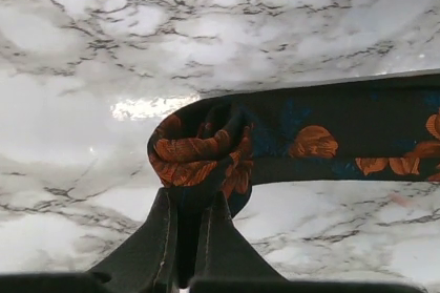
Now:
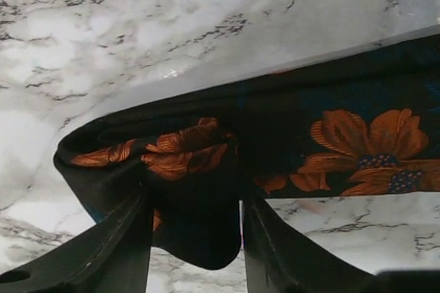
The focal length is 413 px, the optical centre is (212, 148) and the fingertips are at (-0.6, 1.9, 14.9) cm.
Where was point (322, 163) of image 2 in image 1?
[427, 149]
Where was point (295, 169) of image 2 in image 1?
[404, 153]
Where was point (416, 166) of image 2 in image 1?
out of view
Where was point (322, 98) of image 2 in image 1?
out of view
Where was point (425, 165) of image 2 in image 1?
out of view
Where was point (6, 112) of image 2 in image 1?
[140, 100]
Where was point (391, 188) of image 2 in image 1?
out of view
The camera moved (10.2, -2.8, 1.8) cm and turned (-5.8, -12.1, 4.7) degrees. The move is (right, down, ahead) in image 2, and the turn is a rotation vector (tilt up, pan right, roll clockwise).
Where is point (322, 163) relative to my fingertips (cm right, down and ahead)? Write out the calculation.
Match in image 1: (427, 149)
Lens distortion: small
Corrected for the turn = (427, 149) rotated by (5.8, 12.1, -4.7) degrees = (553, 79)
Disparity in x = 553 - 322 = 231 px
Pixels from centre = 553 - 212 = 341 px
Depth = (focal length · move right - pixels from centre · move ahead) / disparity = (413 · 10.2 - 341 · 1.8) / 231 = (4212.6 - 613.8) / 231 = 3598.8 / 231 = 15.6 cm
Right of the camera = (x - centre x) · depth / focal length = (322 - 212) · 15.6 / 413 = 4.2 cm
Down from the camera = (y - centre y) · depth / focal length = (163 - 148) · 15.6 / 413 = 0.6 cm
Offset = (right, down, depth) - fingertips = (4.2, 0.6, 15.6) - (-0.6, 1.9, 14.9) = (4.8, -1.3, 0.7) cm
Between the fingers? maybe
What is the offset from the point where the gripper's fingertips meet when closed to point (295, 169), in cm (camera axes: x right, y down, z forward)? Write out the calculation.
Match in image 1: (404, 153)
Lens distortion: small
Corrected for the turn = (404, 153) rotated by (5.8, 12.1, -4.7) degrees = (523, 87)
Disparity in x = 523 - 295 = 228 px
Pixels from centre = 523 - 212 = 311 px
Depth = (focal length · move right - pixels from centre · move ahead) / disparity = (413 · 10.2 - 311 · 1.8) / 228 = (4212.6 - 559.8) / 228 = 3652.8 / 228 = 16.0 cm
Right of the camera = (x - centre x) · depth / focal length = (295 - 212) · 16.0 / 413 = 3.2 cm
Down from the camera = (y - centre y) · depth / focal length = (169 - 148) · 16.0 / 413 = 0.8 cm
Offset = (right, down, depth) - fingertips = (3.2, 0.8, 16.0) - (-0.6, 1.9, 14.9) = (3.8, -1.1, 1.1) cm
Between the fingers? no
